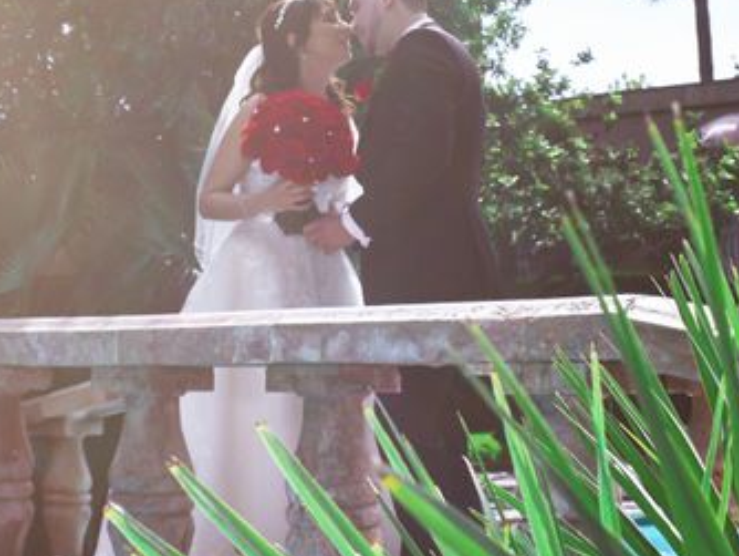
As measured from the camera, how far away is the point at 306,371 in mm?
3131

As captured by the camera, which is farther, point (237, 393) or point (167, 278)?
point (167, 278)

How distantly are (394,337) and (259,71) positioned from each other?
2469mm

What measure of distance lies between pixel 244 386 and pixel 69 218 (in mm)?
7493

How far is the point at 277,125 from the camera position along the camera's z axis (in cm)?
483

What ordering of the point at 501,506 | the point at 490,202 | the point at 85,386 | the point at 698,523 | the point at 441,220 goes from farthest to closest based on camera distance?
the point at 490,202 → the point at 85,386 → the point at 441,220 → the point at 501,506 → the point at 698,523

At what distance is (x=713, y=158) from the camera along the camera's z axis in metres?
17.6

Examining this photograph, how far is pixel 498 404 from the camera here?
1.77ft

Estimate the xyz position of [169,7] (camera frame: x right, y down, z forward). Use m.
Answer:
(-1.69, -2.28, 12.51)

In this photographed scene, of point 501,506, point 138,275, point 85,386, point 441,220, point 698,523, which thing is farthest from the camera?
point 138,275

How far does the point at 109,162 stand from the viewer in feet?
41.8

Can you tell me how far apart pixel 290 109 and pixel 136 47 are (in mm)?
8002

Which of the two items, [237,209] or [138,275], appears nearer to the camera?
[237,209]

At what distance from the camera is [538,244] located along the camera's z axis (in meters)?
17.2

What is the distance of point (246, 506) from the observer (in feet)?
15.6

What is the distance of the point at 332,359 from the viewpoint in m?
3.06

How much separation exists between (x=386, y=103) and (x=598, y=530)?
13.9ft

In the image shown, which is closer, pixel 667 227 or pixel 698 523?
pixel 698 523

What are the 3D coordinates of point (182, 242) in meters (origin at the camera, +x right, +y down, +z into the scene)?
(-1.54, -0.29, 12.29)

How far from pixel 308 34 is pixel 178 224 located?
24.6 feet

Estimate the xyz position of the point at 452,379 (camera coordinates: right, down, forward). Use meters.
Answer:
(0.23, 0.28, 4.20)

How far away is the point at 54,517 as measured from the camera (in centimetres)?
495

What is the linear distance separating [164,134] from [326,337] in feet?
33.6
